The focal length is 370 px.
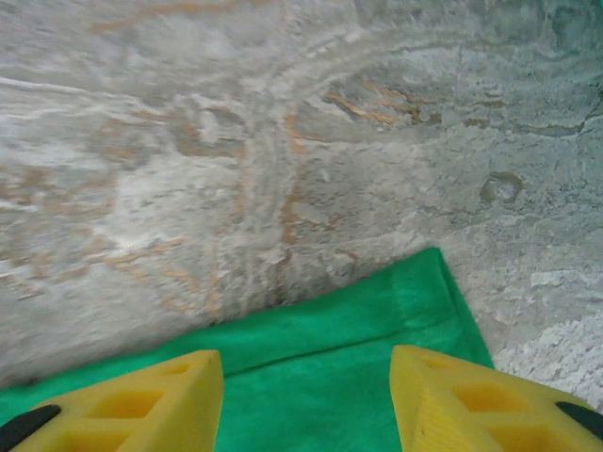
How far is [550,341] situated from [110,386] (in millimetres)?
141

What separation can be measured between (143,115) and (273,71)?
49mm

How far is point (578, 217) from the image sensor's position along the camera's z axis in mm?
127

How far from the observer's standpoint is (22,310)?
0.139m

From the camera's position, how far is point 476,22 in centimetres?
12.2

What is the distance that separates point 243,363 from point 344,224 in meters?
0.062

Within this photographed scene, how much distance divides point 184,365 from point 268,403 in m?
0.067

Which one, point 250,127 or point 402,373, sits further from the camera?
point 250,127

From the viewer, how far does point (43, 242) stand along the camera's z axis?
0.136 metres

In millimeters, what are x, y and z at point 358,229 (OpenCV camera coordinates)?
(20, 1, 130)

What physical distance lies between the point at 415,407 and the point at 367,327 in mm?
56

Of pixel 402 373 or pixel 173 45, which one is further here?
pixel 173 45

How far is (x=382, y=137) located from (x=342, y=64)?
2.8 cm

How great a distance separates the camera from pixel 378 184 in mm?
129

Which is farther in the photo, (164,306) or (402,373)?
(164,306)

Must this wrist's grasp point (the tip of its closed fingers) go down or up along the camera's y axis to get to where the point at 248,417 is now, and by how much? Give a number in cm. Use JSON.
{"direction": "down", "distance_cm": 3.6}

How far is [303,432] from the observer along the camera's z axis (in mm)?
137

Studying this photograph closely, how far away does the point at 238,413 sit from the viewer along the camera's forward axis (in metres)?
0.137

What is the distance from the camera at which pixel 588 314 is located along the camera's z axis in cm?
13.0

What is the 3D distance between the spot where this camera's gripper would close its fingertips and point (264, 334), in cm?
4.2

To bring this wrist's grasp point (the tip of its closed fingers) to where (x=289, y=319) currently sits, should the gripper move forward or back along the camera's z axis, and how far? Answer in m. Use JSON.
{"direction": "forward", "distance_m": 0.038}

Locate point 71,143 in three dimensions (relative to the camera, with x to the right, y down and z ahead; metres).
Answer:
(-0.084, -0.030, 0.132)

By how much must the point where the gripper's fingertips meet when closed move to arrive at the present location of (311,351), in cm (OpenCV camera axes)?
(0.2, 1.0, 3.9)

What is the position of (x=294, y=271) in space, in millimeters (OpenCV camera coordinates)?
(-3, 16, 133)

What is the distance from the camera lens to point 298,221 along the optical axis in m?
0.131
